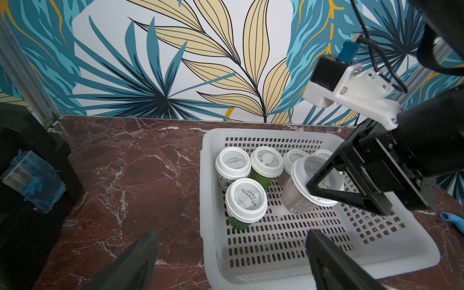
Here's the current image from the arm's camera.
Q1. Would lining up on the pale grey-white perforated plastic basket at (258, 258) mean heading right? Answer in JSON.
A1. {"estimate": true}

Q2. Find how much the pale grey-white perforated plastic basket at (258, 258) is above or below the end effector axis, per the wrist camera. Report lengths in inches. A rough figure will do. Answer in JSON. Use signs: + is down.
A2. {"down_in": 8}

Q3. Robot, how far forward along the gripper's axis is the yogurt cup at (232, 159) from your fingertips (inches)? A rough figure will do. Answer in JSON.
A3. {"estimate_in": 9}

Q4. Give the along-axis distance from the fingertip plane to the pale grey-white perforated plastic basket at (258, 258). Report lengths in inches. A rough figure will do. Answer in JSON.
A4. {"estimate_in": 4}

